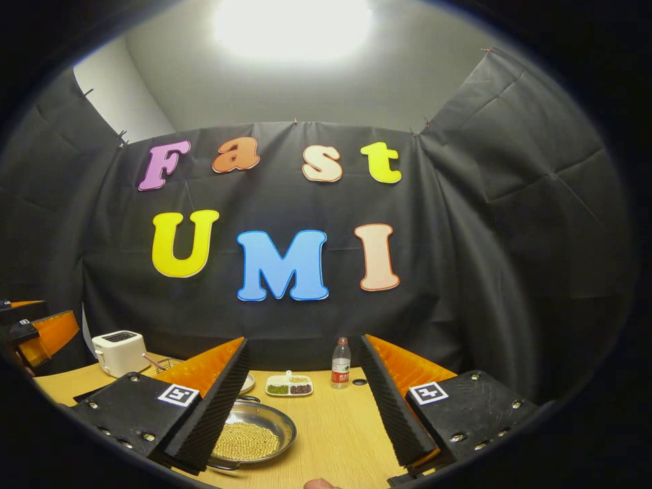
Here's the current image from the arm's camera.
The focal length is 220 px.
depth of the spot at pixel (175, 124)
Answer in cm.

around 194.5 cm

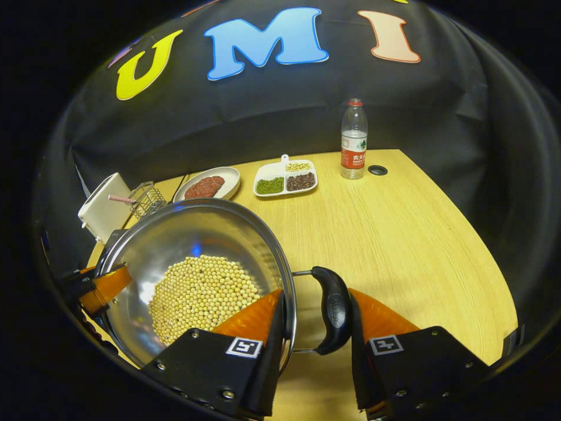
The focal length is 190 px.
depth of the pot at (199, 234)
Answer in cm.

around 22.9 cm

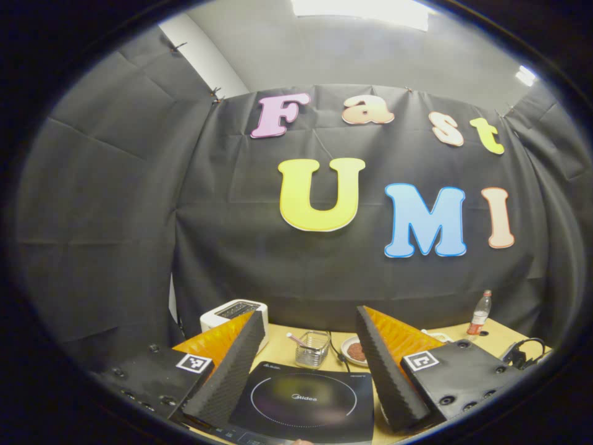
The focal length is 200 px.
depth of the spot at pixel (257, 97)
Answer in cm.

around 98.2 cm

